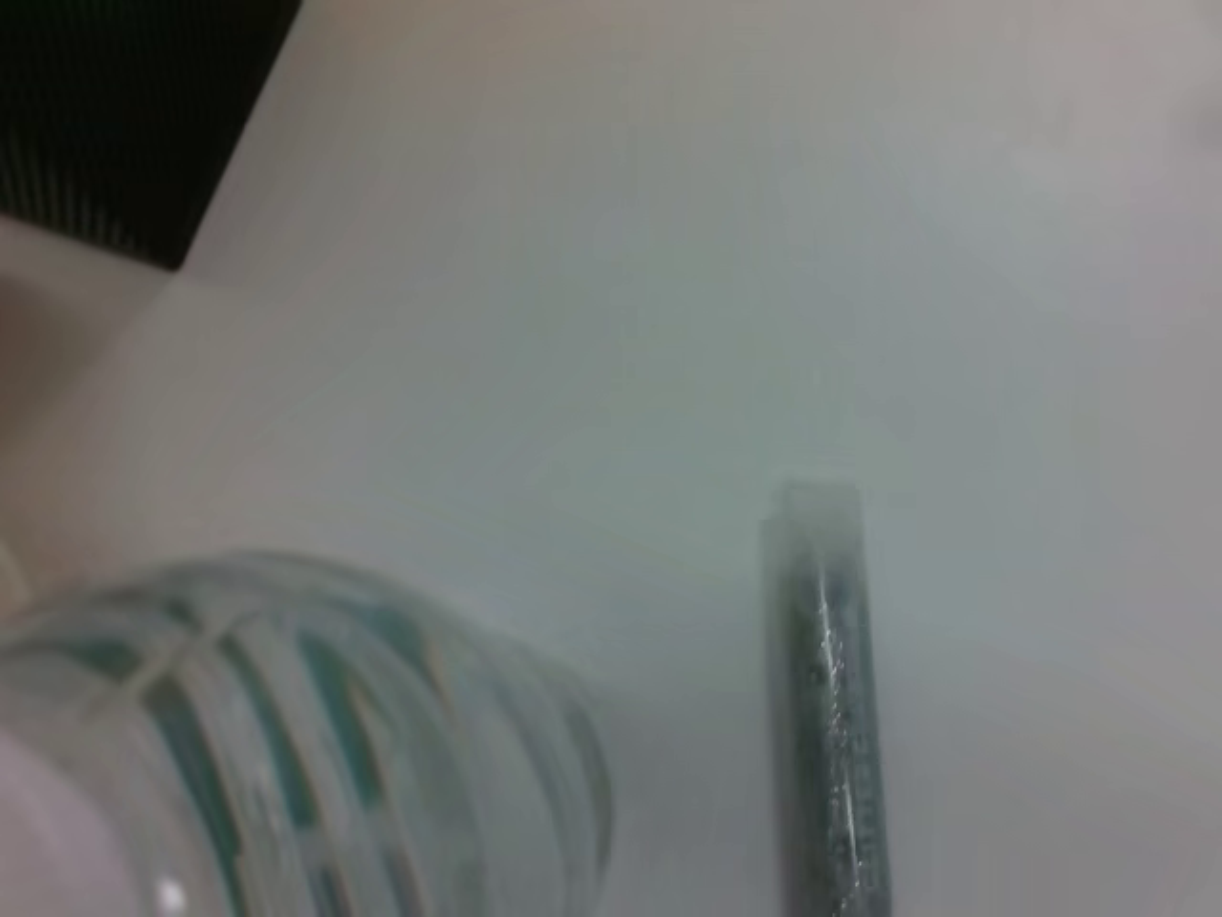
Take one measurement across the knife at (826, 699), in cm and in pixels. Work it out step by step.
Actual span ≈ 1.8 cm
Edges: (770, 704), (875, 696)
Span in the image = √((875 − 770)² + (704 − 696)²) = 105 px
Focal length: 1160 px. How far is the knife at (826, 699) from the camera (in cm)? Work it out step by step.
Depth = focal length × actual span ÷ span in the image = 1160 × 1.8 ÷ 105 = 19.9 cm
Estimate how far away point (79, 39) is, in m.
0.184
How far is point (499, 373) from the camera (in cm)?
22.6
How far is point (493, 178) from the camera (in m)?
0.236
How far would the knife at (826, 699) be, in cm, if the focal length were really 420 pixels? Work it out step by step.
Depth = focal length × actual span ÷ span in the image = 420 × 1.8 ÷ 105 = 7.2 cm
